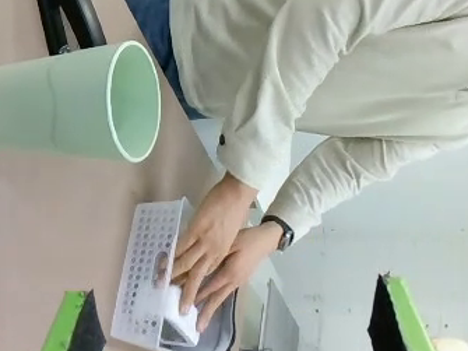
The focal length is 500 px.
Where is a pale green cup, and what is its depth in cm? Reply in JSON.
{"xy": [87, 102], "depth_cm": 32.5}
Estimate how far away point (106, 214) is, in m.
0.637
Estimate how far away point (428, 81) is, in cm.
80.8
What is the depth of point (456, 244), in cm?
377.1
